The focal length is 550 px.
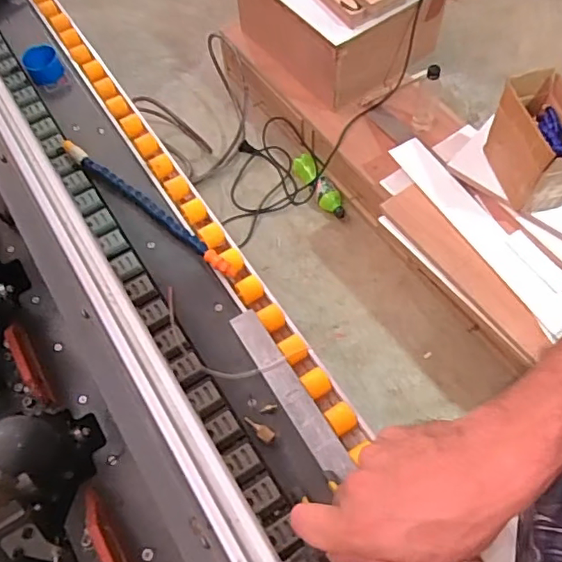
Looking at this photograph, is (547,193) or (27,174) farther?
(547,193)

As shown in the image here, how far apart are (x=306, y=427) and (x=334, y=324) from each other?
2.917 feet

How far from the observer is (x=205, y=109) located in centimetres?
177.7

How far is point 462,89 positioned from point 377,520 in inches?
69.78

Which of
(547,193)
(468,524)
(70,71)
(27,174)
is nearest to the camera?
(468,524)

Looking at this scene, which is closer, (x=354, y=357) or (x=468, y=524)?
(x=468, y=524)

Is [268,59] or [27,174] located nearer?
[27,174]

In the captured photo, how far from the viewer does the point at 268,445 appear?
54.4 centimetres

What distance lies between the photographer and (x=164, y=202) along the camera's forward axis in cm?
68.2

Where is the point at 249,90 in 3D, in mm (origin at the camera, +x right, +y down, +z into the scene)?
(-98, -590, 1705)

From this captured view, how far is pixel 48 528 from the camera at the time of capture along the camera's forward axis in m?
0.52

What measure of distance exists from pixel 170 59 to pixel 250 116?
0.44 meters

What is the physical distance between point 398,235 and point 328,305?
283 millimetres

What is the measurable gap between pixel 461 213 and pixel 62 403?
3.293 ft

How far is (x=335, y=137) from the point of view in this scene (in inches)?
61.16

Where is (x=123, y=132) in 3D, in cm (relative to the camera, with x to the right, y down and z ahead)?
(-21.6, -20.3, 75.6)

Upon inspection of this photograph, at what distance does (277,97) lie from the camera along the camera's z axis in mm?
1633

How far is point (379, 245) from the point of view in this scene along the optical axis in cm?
153.4

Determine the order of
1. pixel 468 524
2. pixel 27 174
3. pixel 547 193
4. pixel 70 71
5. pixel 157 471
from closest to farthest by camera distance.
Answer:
pixel 468 524
pixel 157 471
pixel 27 174
pixel 70 71
pixel 547 193

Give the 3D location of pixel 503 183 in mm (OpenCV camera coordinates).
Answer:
(509, -222, 1261)

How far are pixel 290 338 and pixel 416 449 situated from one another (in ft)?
0.90

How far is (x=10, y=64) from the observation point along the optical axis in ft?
2.69

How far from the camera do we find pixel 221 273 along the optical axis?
0.64 meters
